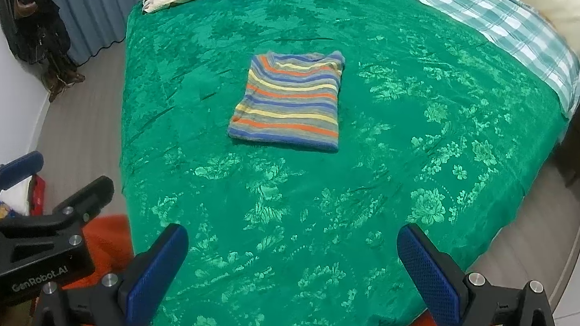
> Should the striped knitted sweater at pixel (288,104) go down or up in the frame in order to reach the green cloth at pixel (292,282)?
down
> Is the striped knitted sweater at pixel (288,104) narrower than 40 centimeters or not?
yes
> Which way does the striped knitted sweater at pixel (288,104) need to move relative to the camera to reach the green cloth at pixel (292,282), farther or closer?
closer
